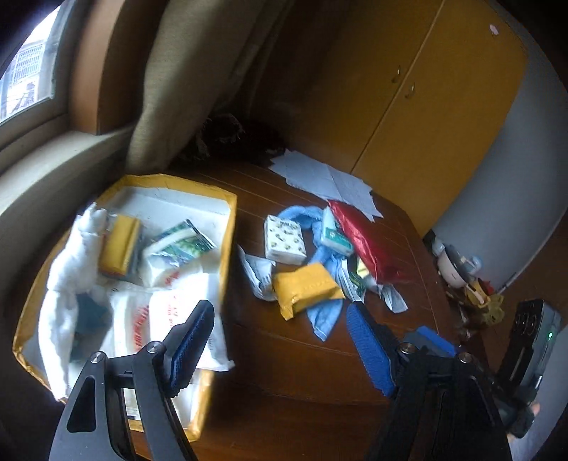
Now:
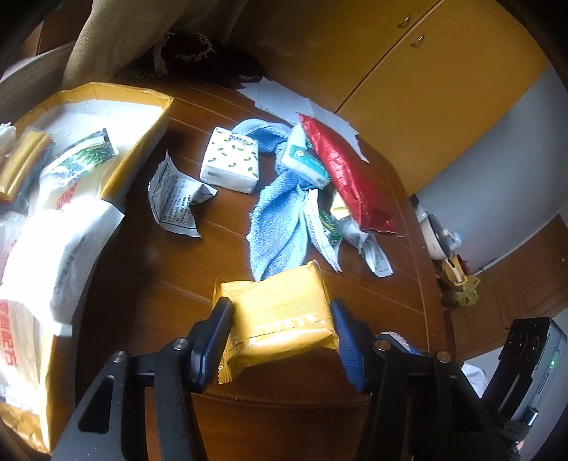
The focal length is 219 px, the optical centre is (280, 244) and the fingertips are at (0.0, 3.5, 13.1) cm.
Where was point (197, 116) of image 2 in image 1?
[246, 201]
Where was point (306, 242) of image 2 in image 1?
[342, 296]
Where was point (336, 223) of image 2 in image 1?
[361, 280]
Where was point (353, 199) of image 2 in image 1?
[370, 263]
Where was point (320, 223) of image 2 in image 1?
[350, 282]
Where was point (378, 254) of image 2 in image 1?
[394, 296]
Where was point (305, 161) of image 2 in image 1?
[337, 240]
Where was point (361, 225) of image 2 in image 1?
[377, 280]
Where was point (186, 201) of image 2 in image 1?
[269, 279]
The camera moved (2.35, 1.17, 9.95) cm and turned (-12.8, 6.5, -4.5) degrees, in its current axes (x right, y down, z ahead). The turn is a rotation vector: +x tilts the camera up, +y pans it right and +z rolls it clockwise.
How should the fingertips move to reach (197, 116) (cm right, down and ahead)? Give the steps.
Same point in image 1: (246, 201)
Lens distortion: too large to triangulate
Estimated depth: about 24.7 cm
Right of the camera: about -11.4 cm
Down from the camera: about -17.6 cm
From the fingertips = (right, down, depth) - fingertips = (-11.4, -17.6, 24.7) - (0.0, 3.5, 13.1) = (-11.4, -21.1, 11.6) cm
Between the fingers? no
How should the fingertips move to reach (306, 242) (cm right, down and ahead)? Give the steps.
Same point in image 1: (342, 296)
Lens distortion: small
With the camera's turn undone = (342, 296) rotated by (12.8, -6.5, 4.5) degrees = (312, 249)
Disparity in y = 249 - 242 = 7 px, too small to triangulate
Estimated depth: about 20.4 cm
Right of the camera = (x - centre x) * depth / focal length = (306 - 280) * 20.4 / 219 = 2.4 cm
Down from the camera = (y - centre y) * depth / focal length = (242 - 244) * 20.4 / 219 = -0.2 cm
From the fingertips = (right, down, depth) - fingertips = (2.4, -0.2, 20.4) - (0.0, 3.5, 13.1) = (2.4, -3.7, 7.3) cm
Between the fingers? no
